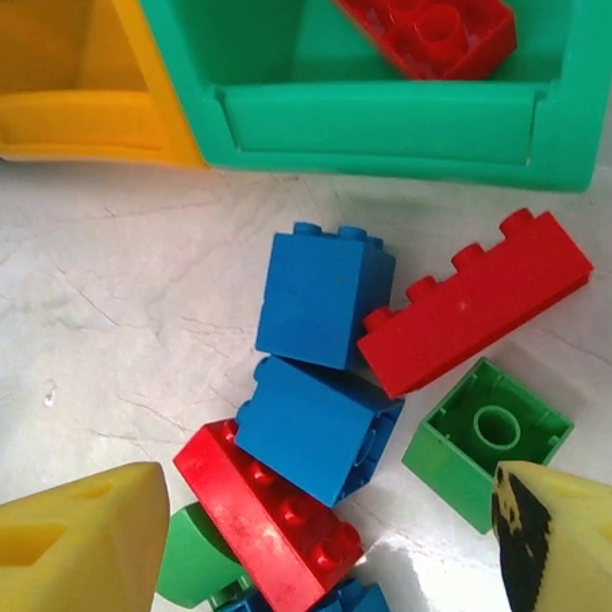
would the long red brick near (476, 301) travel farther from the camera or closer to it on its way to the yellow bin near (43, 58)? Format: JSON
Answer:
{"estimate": "farther"}
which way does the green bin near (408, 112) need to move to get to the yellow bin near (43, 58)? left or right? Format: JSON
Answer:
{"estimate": "left"}
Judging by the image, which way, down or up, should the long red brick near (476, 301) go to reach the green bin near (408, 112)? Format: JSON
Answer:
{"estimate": "up"}
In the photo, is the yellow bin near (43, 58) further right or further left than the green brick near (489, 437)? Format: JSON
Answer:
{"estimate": "left"}
